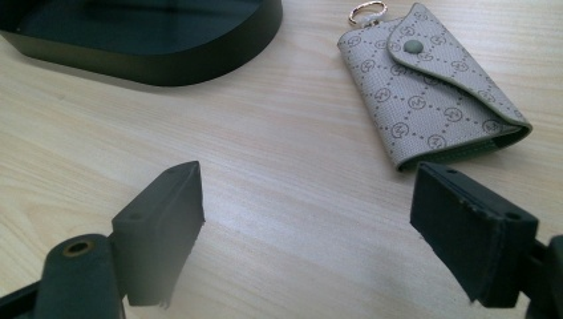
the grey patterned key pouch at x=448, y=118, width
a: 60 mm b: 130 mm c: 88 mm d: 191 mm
a
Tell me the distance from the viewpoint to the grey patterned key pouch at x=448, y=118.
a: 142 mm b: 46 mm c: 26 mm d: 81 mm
a
